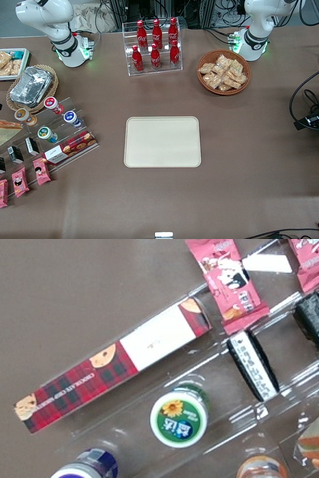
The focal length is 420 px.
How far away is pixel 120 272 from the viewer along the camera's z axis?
579 millimetres

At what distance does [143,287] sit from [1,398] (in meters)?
0.250

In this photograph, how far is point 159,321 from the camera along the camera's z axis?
458mm

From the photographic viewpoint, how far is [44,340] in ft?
1.977

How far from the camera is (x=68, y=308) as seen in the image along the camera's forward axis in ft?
1.949

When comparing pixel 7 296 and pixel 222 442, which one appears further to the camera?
pixel 7 296

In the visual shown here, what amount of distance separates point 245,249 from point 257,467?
0.297 m

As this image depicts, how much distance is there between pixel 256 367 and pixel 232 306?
105 mm

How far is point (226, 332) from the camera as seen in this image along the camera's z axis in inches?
20.18

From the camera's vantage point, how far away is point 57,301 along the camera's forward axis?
597mm

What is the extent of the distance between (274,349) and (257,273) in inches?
3.99

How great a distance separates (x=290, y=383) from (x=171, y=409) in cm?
20.7

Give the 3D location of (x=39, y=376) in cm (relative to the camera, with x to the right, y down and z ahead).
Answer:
(-16.0, 2.6, 60.7)

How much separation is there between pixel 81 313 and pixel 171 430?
0.254m

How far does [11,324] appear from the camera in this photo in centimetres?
61.0

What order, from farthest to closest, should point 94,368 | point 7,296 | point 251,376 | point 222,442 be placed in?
point 7,296, point 222,442, point 94,368, point 251,376

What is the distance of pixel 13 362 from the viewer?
0.612 metres

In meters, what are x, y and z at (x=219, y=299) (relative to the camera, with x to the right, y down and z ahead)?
(0.070, -0.069, 0.490)

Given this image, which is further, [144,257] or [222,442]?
[144,257]

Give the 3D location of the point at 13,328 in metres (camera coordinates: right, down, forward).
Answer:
(-0.193, -0.039, 0.610)

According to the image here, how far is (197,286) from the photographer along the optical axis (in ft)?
1.838

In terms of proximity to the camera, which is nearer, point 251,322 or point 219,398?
point 251,322

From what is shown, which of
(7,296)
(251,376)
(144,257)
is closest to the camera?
(251,376)
